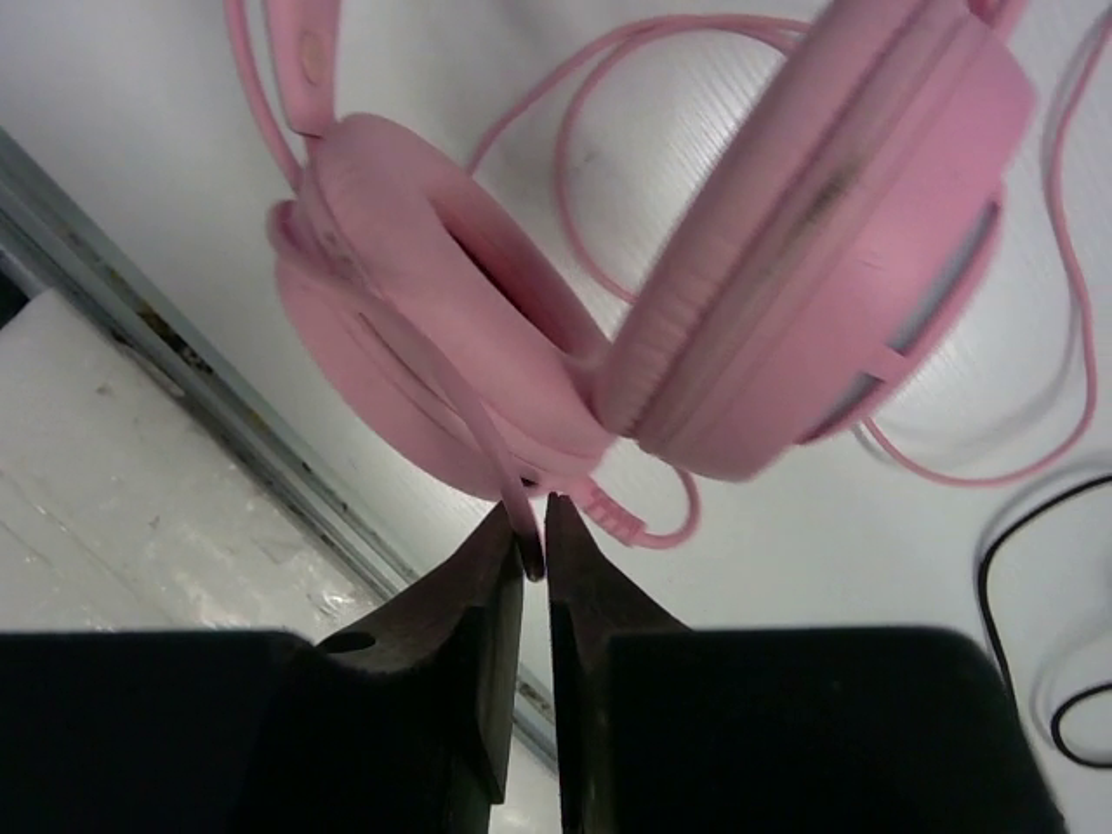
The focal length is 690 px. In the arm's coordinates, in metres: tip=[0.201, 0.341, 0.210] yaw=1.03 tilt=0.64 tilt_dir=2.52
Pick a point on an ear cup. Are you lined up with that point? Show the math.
Ear cup: at (435, 244)
Where the gripper would land if it went straight down: (534, 487)
Offset right in the picture ≈ -0.020 m
Offset up in the picture ≈ 0.057 m
Picture right, in the arm's axes = (cos(yaw), sin(yaw)) = (cos(1.03), sin(1.03)) = (0.515, 0.857)
Picture up, in the arm's axes = (-sin(yaw), cos(yaw)) = (-0.857, 0.515)
Move = offset right × picture right + offset up × picture up = -0.020 × (0.515, 0.857) + 0.057 × (-0.857, 0.515) = (-0.059, 0.012) m
Goal = tip + move = (0.201, 0.341) + (-0.059, 0.012) = (0.142, 0.353) m
Length of the move = √((-0.059)² + 0.012²) = 0.060 m
Lined up (within 0.02 m)? 0.060 ≥ 0.02, so no
